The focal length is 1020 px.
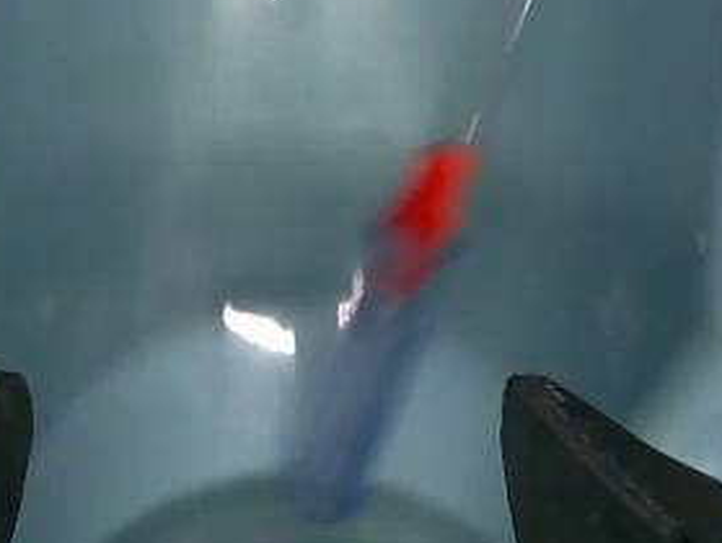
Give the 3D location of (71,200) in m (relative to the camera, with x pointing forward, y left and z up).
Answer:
(0.178, 0.052, 0.013)

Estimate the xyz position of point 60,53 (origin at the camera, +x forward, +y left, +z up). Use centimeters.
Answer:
(17.2, 5.2, 3.8)

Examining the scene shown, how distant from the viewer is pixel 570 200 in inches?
6.93

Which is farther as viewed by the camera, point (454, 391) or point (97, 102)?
point (454, 391)

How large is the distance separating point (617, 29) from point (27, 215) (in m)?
0.104

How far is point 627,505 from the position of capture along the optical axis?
3.70 inches

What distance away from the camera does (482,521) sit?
0.207 metres

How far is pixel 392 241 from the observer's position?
0.622 ft

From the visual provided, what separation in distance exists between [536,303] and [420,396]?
0.097ft

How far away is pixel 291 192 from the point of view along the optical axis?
0.606 feet

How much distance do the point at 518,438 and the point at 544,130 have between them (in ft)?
0.206

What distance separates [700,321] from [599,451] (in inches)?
1.51

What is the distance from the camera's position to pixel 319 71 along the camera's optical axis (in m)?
0.181

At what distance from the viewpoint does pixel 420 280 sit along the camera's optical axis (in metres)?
0.192

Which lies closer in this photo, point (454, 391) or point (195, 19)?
point (195, 19)

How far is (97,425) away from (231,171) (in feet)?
0.175

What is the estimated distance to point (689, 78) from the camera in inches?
5.45

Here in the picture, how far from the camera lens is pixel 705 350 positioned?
0.459 feet

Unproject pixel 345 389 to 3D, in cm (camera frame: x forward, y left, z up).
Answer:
(19.5, 0.3, -2.3)
